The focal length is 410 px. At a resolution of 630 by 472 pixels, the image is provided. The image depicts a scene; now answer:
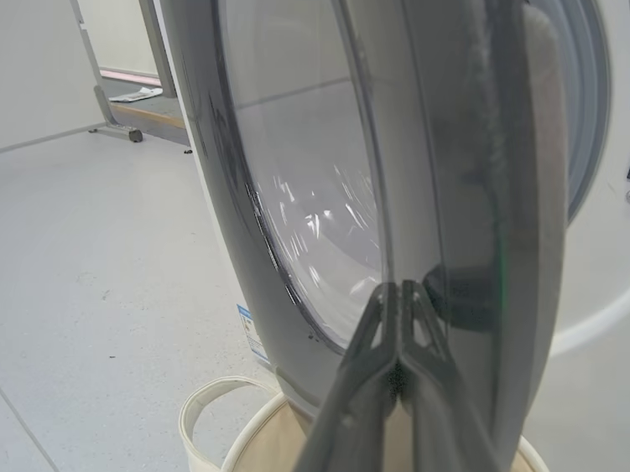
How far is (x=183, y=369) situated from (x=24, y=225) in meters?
1.024

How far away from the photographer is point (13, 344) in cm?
98.7

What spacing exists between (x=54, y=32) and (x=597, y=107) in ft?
7.580

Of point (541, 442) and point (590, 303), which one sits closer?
point (590, 303)

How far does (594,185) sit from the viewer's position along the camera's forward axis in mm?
241

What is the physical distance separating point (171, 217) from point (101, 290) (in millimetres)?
373

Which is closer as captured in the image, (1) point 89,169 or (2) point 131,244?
(2) point 131,244

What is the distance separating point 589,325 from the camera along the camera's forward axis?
0.268 metres

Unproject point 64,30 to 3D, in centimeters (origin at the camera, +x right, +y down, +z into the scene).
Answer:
(-107.4, -89.3, 199.1)

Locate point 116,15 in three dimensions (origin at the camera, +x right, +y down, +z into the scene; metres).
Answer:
(-0.897, -1.012, 2.068)

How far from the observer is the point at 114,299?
107.7cm

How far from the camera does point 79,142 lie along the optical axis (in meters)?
2.357

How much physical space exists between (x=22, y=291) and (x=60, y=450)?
59.6 cm

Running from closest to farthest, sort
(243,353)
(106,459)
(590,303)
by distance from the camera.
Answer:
(590,303), (106,459), (243,353)

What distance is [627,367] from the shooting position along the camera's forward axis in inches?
10.17

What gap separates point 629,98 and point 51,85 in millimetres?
2320

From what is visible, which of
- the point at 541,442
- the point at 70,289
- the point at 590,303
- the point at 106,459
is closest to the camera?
the point at 590,303

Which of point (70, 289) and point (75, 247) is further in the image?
point (75, 247)

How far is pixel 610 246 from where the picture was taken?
0.799 feet

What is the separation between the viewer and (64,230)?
1.464 metres

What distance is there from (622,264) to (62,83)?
7.654 ft

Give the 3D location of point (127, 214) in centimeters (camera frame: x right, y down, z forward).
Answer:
(-60.2, -7.2, 150.1)

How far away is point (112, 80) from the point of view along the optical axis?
2.293m
